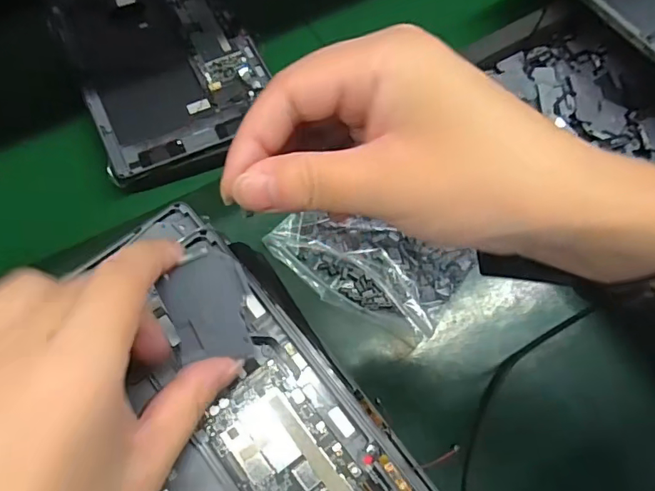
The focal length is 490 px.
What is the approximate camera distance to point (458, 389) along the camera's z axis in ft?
1.257

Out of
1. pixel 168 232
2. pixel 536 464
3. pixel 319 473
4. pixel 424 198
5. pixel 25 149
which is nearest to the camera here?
pixel 424 198

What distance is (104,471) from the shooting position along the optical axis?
130 mm

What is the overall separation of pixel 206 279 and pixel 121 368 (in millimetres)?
57

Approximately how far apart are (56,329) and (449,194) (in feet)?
0.416

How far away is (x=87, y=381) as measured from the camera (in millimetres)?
128

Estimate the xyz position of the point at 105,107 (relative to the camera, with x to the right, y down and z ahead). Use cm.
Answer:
(-20.2, -12.5, 43.7)

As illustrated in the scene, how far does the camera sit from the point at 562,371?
0.400 m

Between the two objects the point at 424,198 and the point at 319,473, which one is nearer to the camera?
the point at 424,198

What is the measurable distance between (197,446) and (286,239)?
0.234 meters

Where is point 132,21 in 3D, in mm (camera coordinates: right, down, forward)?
(-197, -223, 494)

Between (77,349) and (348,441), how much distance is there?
0.404ft

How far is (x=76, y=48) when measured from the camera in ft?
1.537

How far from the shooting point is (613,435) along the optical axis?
0.386 metres

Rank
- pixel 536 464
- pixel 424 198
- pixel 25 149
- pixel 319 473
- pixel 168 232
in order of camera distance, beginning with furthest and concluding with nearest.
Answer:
pixel 25 149 → pixel 536 464 → pixel 168 232 → pixel 319 473 → pixel 424 198

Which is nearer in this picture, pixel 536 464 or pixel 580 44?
pixel 536 464

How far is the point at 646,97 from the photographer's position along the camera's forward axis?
50.0 cm

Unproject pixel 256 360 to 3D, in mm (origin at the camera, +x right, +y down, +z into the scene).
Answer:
(-32, 52, 214)

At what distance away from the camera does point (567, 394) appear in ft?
1.295

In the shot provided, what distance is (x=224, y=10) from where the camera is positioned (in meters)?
0.511

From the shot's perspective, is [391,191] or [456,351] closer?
[391,191]

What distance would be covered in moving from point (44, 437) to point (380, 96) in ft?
0.469

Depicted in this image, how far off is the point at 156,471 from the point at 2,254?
0.400m
